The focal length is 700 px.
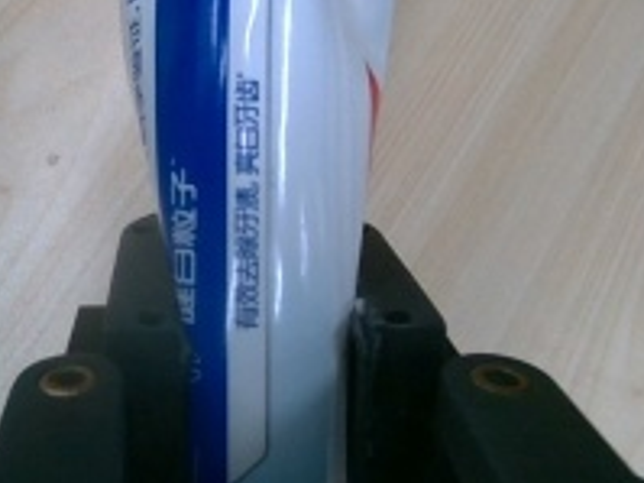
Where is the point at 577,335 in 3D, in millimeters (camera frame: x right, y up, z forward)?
(68, -25, 209)

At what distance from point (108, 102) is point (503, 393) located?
0.467 feet

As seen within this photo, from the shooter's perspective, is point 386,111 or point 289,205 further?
point 386,111

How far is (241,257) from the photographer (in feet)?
0.257

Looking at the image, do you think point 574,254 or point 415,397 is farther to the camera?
point 574,254

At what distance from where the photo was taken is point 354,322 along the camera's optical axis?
8.5 cm

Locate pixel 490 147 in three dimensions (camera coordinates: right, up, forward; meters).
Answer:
(0.047, 0.027, 0.216)

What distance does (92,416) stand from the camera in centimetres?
6.4

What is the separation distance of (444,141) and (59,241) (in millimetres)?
112

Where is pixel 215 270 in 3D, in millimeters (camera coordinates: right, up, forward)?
(-12, -3, 78)

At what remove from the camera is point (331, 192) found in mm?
81

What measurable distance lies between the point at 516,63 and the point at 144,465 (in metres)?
0.184

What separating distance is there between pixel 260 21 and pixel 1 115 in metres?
0.127

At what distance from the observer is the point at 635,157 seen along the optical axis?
229 mm

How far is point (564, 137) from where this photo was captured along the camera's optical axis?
22.4cm

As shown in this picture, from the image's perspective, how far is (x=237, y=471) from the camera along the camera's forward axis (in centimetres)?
8.2

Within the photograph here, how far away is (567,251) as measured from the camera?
0.215 metres

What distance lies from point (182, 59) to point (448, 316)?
0.456 feet

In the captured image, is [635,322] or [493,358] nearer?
[493,358]

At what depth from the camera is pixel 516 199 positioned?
0.702 ft

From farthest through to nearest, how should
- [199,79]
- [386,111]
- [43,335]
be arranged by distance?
[386,111], [43,335], [199,79]

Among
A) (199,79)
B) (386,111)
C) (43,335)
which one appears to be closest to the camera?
(199,79)

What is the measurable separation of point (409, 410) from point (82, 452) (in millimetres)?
39
